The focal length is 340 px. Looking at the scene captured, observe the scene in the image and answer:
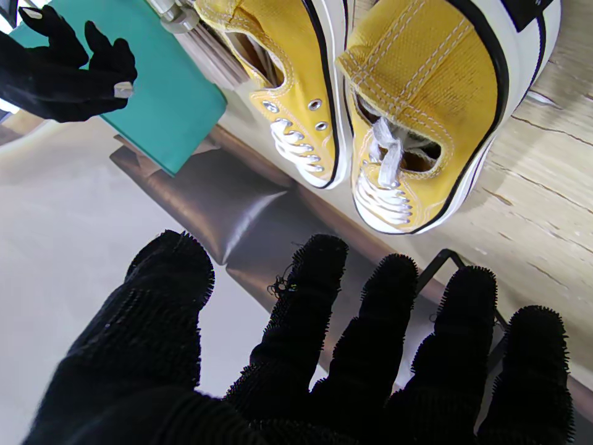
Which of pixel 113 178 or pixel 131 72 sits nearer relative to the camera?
pixel 131 72

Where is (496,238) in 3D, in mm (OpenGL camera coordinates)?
(161, -13, -259)

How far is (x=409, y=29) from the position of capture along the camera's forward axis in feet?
0.29

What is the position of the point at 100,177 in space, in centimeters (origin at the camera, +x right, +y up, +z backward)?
(-42.8, 9.9, -78.1)

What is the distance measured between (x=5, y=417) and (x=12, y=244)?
1.143 ft

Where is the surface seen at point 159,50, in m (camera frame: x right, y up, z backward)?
(-0.174, 0.220, -0.456)

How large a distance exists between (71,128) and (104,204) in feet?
0.78

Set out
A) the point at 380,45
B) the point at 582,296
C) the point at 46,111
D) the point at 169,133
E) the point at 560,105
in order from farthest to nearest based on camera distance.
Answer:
the point at 169,133 → the point at 46,111 → the point at 582,296 → the point at 560,105 → the point at 380,45

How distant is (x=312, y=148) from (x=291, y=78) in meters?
0.08

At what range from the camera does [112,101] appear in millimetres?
319

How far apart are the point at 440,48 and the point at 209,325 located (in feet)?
1.98

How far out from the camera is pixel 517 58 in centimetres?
9.1

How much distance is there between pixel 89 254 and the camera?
72.1 centimetres

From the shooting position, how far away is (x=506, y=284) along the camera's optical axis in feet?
1.03

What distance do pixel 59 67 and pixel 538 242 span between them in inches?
15.04

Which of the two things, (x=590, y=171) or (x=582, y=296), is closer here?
(x=590, y=171)

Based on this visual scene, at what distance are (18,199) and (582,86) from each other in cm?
100.8

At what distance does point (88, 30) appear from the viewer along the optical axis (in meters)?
0.33

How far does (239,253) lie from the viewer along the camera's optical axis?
0.64 meters

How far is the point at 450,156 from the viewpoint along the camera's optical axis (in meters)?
0.11

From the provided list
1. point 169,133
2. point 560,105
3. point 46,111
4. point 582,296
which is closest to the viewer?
point 560,105

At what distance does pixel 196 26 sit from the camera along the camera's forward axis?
1.177 ft

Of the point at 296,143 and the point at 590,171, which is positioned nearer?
the point at 590,171
